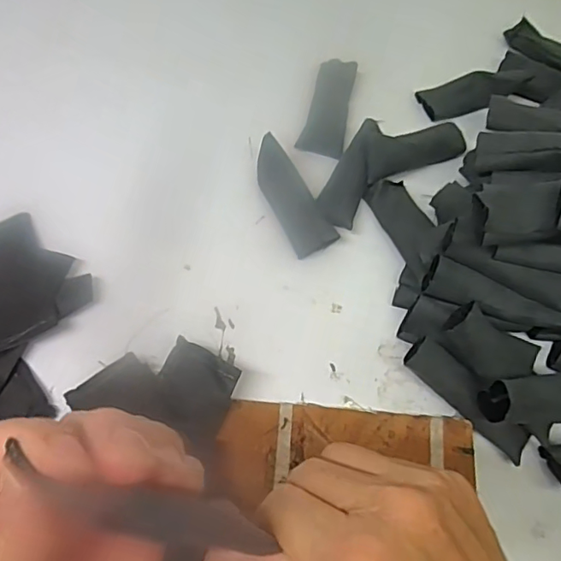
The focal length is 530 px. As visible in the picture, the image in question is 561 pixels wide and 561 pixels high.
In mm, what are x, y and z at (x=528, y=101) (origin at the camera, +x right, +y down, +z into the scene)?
(240, -174, 519)

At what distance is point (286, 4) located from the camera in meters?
0.636

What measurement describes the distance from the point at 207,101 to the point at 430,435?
1.367 feet

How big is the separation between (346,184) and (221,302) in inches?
5.90

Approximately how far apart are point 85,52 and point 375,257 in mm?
376

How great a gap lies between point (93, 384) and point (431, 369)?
0.808 feet

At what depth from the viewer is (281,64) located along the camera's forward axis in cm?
63.0

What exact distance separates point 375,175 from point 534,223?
153mm

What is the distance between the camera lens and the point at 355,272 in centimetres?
44.8

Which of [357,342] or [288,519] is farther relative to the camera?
[357,342]

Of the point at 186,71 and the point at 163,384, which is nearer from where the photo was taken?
the point at 163,384

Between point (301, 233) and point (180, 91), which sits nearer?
point (301, 233)

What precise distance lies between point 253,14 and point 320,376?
0.449 meters

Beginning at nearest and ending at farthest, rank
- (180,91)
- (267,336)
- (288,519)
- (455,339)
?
(288,519), (455,339), (267,336), (180,91)

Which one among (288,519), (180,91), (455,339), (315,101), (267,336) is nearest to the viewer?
(288,519)

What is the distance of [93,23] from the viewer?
57.4 cm

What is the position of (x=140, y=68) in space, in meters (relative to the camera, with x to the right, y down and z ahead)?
(-0.152, -0.229, 0.580)

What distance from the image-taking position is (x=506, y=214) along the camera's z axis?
0.355 m

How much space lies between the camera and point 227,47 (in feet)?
2.032

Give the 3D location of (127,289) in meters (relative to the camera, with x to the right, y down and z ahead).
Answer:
(-0.124, 0.007, 0.434)

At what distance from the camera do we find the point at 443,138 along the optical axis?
0.483m

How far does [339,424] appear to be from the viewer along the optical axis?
1.264ft

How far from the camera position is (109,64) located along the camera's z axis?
0.567 m
